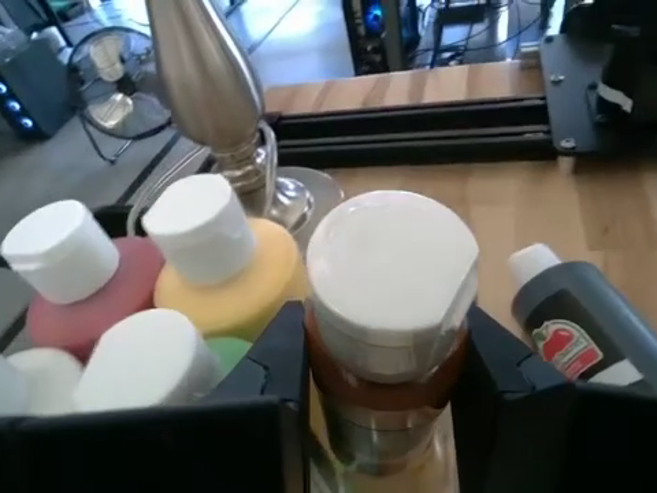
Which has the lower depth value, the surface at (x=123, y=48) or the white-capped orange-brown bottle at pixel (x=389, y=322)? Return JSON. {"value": "white-capped orange-brown bottle at pixel (x=389, y=322)"}
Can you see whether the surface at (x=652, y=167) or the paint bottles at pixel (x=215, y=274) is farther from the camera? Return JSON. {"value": "surface at (x=652, y=167)"}
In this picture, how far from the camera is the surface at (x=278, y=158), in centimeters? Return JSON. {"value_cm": 43.2}
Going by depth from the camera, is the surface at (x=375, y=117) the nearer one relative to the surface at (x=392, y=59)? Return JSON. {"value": true}
